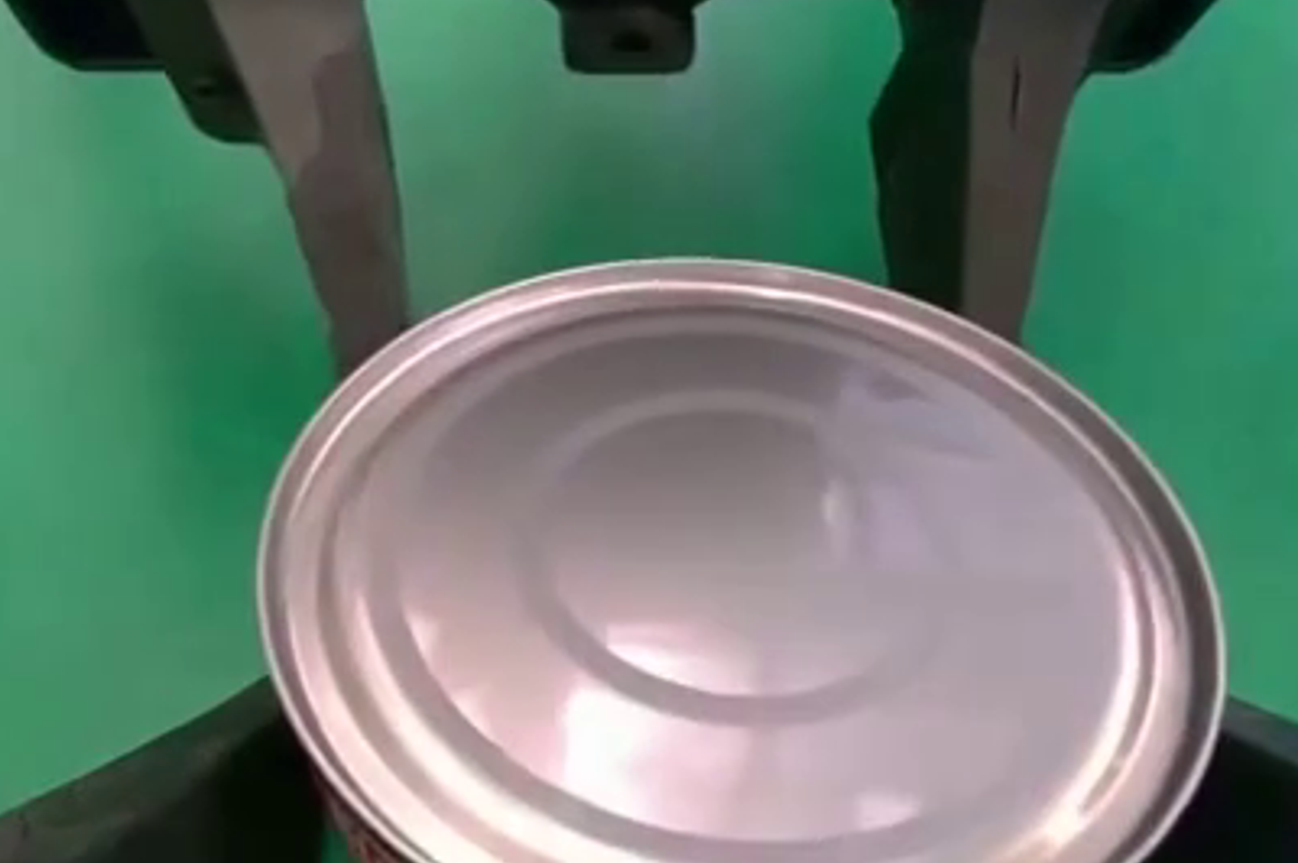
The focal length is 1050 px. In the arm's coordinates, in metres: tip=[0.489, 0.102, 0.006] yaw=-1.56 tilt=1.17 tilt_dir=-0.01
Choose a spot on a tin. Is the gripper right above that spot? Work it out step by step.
Tin: pixel (741, 611)
Going straight down, the gripper lands at: (719, 713)
Offset right in the image ≈ -0.002 m
Offset up in the image ≈ -0.010 m (measured parallel to the ground, though from here the point appears above the landing spot)
Image right, in the arm's axes = (cos(yaw), sin(yaw)) = (cos(-1.56), sin(-1.56)) = (0.011, -1.000)
Image up, in the arm's axes = (-sin(yaw), cos(yaw)) = (1.000, 0.011)
Move = offset right * image right + offset up * image up = -0.002 * (0.011, -1.000) + (-0.010) * (1.000, 0.011) = (-0.010, 0.002) m
Target = tip + move = (0.489, 0.102) + (-0.010, 0.002) = (0.479, 0.104) m
Distance to move = sqrt((-0.010)^2 + 0.002^2) = 0.010 m
Lined up (within 0.02 m)? 0.010 < 0.02, so yes
